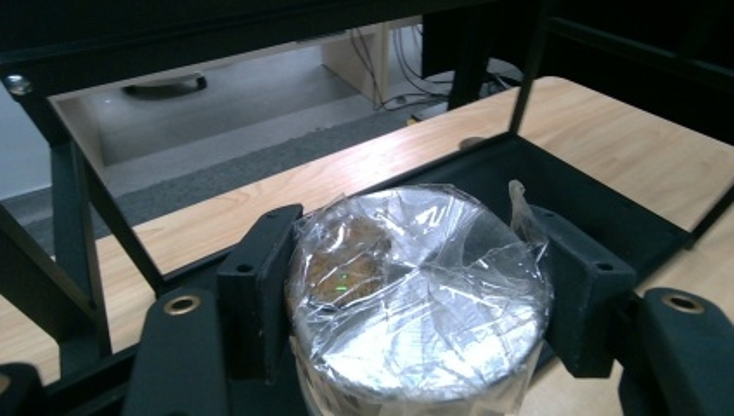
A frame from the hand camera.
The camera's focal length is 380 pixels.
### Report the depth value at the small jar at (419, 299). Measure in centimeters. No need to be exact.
about 6 centimeters

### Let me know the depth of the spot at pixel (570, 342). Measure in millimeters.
about 74 millimeters

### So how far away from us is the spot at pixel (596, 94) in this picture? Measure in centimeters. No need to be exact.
about 54 centimeters

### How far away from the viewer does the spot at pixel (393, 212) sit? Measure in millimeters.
about 73 millimeters

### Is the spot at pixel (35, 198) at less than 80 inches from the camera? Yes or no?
yes

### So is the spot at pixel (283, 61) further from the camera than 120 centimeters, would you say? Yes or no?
yes

